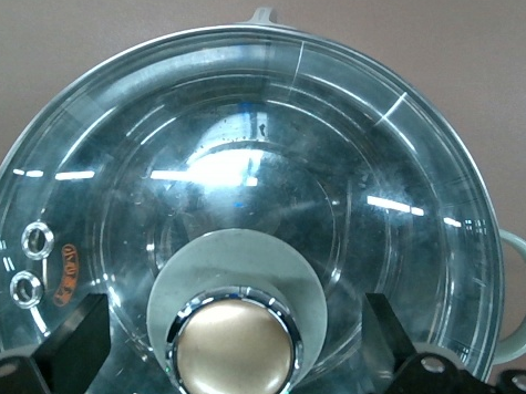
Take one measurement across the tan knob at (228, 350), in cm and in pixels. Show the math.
Actual size ≈ 3.9 cm
Edges: (173, 350), (292, 350)
Apparent size = 292 − 173 = 119 px
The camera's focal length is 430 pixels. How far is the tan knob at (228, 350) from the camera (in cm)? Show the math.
Distance from the camera = focal length × actual size / apparent size = 430 × 3.9 / 119 = 14.1 cm
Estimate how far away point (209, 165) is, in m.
0.212
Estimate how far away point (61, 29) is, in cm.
32.4
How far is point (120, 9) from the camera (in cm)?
32.5
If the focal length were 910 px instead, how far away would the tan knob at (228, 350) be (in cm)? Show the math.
Distance from the camera = focal length × actual size / apparent size = 910 × 3.9 / 119 = 29.8 cm
